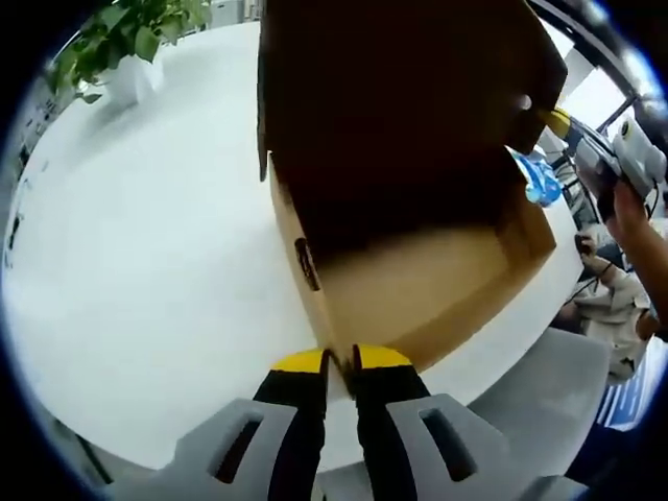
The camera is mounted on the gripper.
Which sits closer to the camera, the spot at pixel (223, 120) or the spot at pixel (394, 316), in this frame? spot at pixel (394, 316)
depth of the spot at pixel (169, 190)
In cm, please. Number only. 19.0
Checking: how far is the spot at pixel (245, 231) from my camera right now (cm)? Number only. 19.6
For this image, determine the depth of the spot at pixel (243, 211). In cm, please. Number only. 20.2
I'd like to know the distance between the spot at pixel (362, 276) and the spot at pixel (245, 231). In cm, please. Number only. 11.9
